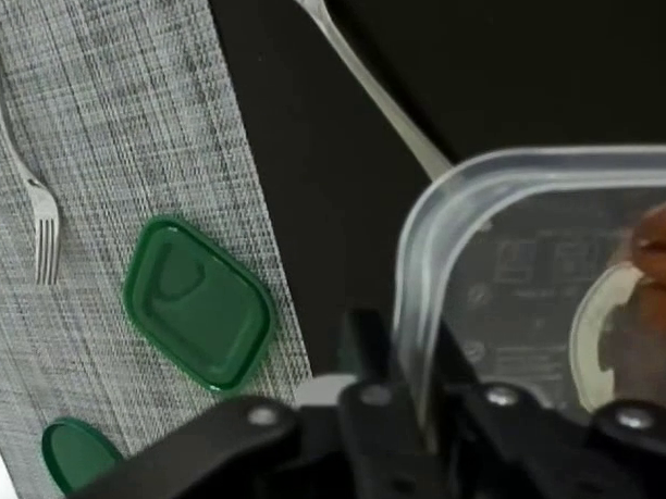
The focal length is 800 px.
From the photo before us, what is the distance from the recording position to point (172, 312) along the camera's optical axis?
0.434 metres

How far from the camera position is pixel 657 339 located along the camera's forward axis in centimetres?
21.2

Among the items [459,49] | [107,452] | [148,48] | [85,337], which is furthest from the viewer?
[107,452]

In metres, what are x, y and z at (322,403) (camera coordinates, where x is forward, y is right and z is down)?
(0.139, -0.002, 0.027)

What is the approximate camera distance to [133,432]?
506 mm

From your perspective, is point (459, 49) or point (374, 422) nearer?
point (374, 422)

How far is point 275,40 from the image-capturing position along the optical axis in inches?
13.41

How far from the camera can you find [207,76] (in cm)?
36.5

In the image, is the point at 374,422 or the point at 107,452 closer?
the point at 374,422

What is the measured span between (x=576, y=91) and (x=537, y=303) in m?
0.118

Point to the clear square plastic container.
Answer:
(578,169)

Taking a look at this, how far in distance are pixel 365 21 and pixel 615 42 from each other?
0.302ft

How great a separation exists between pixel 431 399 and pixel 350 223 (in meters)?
0.208

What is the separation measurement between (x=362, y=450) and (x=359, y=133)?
24.0cm

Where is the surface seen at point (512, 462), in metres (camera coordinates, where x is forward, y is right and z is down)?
(0.113, 0.025, 0.030)

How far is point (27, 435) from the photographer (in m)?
0.576

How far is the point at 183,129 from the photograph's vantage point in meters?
0.385

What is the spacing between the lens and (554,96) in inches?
11.57
